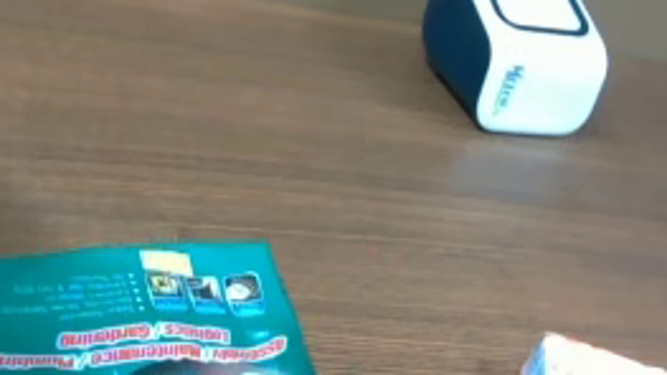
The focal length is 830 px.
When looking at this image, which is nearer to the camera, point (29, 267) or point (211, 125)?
point (29, 267)

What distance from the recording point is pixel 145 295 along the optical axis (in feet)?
1.031

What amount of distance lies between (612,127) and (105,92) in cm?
36.0

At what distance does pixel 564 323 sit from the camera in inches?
16.26

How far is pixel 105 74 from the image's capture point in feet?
1.559

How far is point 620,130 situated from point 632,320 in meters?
0.217

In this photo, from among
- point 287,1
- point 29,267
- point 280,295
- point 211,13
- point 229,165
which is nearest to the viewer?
point 29,267

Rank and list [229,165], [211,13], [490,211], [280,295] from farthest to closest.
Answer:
[211,13]
[490,211]
[229,165]
[280,295]

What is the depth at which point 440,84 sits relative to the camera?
1.948 feet

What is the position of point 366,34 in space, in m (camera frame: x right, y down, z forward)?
(0.022, -0.114, 0.629)

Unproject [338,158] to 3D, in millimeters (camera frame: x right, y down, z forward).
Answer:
(1, -17, 477)

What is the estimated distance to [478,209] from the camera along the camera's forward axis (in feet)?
1.557

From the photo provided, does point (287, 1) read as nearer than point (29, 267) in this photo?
No

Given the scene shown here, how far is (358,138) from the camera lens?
0.503 m

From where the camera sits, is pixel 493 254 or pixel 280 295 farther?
pixel 493 254

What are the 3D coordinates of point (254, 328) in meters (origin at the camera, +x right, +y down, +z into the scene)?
(-0.032, 0.055, 0.323)

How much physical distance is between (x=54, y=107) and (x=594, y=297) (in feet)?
0.980

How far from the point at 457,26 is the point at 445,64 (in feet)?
0.094

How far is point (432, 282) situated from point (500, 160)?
147mm

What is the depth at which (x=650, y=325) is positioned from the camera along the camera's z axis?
43.5 centimetres

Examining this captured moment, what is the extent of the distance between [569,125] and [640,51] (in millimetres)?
208

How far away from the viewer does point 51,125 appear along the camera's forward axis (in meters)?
0.419

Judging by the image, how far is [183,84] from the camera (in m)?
0.493
